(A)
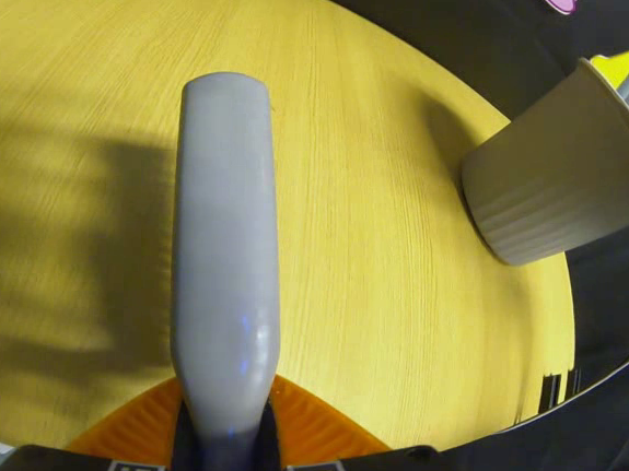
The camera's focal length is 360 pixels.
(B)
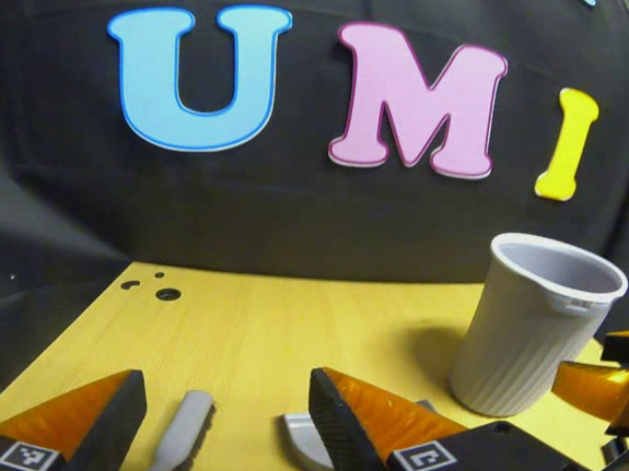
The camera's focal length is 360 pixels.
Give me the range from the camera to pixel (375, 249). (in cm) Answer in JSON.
{"value_cm": 76.0}

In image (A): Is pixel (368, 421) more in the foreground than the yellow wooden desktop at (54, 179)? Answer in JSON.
{"value": false}

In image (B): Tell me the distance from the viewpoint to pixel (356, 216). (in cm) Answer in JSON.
{"value_cm": 71.8}

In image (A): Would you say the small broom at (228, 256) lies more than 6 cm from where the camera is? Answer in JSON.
{"value": true}

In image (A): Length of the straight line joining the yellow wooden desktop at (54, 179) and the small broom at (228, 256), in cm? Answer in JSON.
{"value_cm": 16.6}

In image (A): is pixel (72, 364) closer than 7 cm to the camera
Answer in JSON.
{"value": false}

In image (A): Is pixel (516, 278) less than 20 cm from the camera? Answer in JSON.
{"value": false}

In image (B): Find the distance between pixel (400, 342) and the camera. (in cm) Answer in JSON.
{"value_cm": 64.9}

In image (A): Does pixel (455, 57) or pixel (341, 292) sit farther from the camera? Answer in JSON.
{"value": "pixel (455, 57)"}

